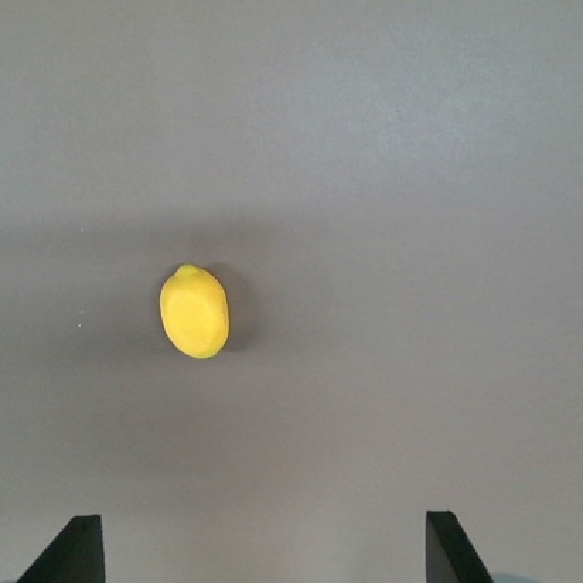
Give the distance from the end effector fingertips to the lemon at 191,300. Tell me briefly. Measured at the fingertips, my distance to the lemon at 191,300 is 34.9 centimetres.
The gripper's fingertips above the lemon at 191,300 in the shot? No.
